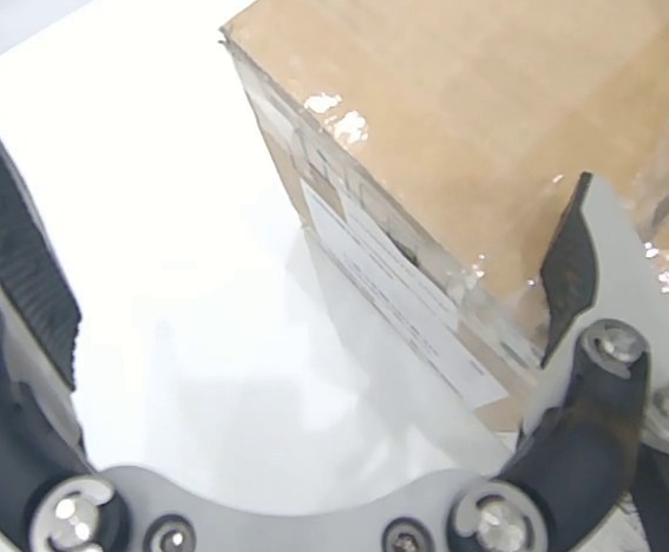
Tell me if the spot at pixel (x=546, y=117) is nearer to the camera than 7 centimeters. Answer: No
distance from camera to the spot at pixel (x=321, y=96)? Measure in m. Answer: About 0.145 meters
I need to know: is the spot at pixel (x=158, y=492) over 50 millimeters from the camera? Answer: Yes
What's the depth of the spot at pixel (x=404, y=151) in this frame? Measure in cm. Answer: About 13.7 centimeters
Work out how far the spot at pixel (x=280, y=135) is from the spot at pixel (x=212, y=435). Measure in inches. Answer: About 6.5 inches
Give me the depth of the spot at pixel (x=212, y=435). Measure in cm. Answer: About 28.8 centimeters
